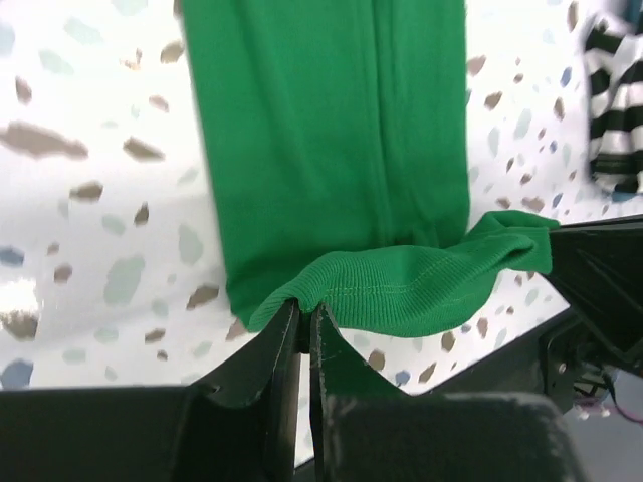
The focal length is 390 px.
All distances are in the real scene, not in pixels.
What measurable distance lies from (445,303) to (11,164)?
19.6cm

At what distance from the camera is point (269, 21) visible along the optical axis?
0.197 metres

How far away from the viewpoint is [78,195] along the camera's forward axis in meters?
0.177

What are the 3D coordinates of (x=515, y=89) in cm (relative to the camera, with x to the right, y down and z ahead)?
(14.5, -11.9, 29.9)

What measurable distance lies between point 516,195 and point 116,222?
0.967ft

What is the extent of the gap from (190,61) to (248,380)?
168 millimetres

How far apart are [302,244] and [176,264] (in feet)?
0.232

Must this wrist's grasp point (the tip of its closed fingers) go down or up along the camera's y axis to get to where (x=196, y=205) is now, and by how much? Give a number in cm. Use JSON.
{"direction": "up", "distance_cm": 4.5}

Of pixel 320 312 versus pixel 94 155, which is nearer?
pixel 320 312

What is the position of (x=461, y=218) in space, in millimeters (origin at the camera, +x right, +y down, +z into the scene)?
(99, -19, 290)

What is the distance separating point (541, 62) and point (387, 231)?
19.3cm

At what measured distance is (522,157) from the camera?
1.043 ft

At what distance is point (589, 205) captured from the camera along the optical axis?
0.379 metres

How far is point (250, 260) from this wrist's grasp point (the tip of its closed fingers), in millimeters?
80

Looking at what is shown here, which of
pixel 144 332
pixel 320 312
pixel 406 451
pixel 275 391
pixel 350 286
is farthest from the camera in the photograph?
pixel 144 332

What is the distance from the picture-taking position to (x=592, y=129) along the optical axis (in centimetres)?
35.2

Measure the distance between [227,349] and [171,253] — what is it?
6.6cm

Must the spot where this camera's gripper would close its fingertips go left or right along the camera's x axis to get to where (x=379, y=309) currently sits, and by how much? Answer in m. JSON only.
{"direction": "right", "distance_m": 0.030}

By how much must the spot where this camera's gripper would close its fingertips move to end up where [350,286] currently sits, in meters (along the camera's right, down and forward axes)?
(0.017, -0.007, 0.016)

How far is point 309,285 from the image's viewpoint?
150mm

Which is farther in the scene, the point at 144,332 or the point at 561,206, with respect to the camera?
the point at 561,206

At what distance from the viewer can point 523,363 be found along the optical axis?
0.374 m

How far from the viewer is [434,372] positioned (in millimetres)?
319

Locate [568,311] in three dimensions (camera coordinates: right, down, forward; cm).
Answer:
(24.5, 6.9, 39.6)

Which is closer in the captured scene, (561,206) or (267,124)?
(267,124)

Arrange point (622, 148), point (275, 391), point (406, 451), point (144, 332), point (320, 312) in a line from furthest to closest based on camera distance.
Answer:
point (622, 148) → point (144, 332) → point (320, 312) → point (275, 391) → point (406, 451)

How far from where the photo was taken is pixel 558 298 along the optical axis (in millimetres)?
385
